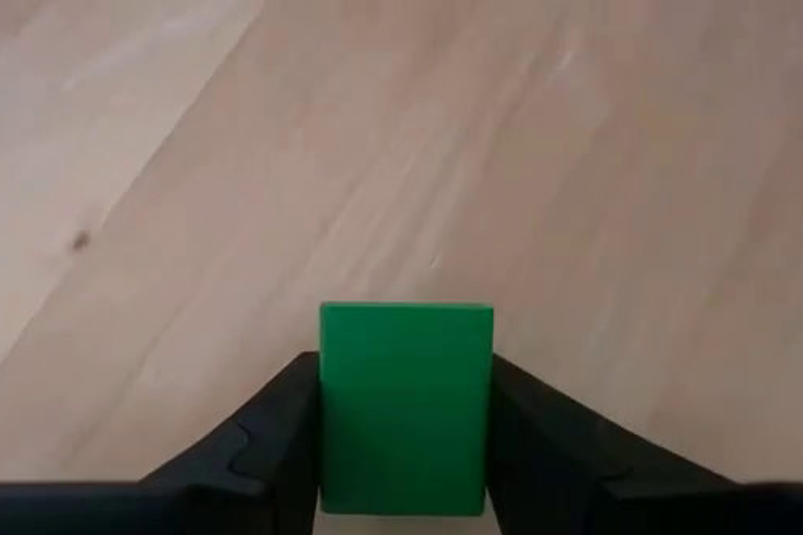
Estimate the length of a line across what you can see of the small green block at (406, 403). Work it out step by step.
Actual size: about 3.9 cm
Edges: (406, 304), (406, 515)
Size in pixels = 515 - 304 = 211 px
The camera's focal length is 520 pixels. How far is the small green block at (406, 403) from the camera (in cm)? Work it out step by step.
Depth = focal length * actual size / size in pixels = 520 * 3.9 / 211 = 9.6 cm
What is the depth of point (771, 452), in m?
0.130
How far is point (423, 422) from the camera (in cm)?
8.9
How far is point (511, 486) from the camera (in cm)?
8.1
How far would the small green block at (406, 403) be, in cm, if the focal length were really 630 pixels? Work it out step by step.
Depth = focal length * actual size / size in pixels = 630 * 3.9 / 211 = 11.6 cm
